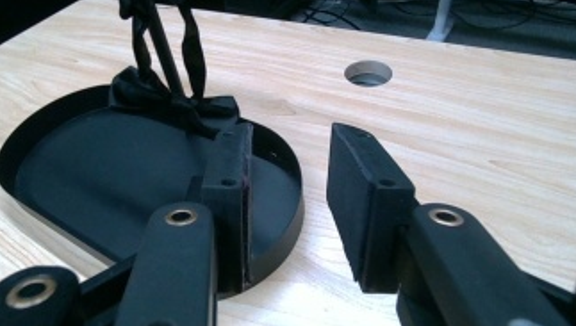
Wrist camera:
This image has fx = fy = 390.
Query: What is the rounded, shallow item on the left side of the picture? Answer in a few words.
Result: A black tray with a raised rim
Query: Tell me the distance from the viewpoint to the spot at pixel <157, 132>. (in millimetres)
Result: 376
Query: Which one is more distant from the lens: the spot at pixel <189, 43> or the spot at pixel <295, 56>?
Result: spot at pixel <295, 56>
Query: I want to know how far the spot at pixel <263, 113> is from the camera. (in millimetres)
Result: 388
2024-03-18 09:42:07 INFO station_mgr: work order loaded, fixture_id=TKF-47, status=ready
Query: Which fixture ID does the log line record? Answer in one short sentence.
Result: The fixture ID is TKF-47.
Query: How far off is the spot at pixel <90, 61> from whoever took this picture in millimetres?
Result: 495
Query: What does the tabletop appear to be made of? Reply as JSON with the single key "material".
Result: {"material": "wood or wood-effect laminate"}
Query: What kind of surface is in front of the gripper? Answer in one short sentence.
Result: It is a tabletop with a light wood-grain finish.
